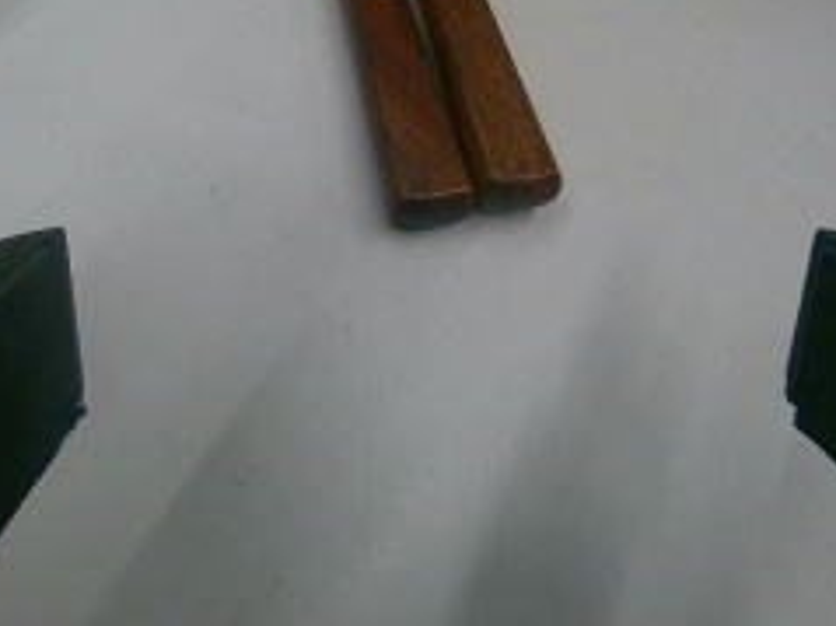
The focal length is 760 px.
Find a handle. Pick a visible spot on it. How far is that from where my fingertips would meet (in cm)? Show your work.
Where the fingertips would meet: pixel (428, 256), depth ~ 11.4 cm
Handle: pixel (421, 169), depth ~ 14.2 cm
Ahead = object depth - fingertip depth = 14.2 - 11.4 = 2.8 cm
Right of the fingertips ~ 0.1 cm
Down from the fingertips ~ -1.4 cm
Straight-line distance = sqrt(ahead**2 + right**2 + down**2) = sqrt(2.8**2 + 0.1**2 + (-1.4)**2) = 3.1 cm
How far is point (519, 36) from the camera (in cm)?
18.2
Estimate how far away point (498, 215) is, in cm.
15.2
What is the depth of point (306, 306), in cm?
13.8
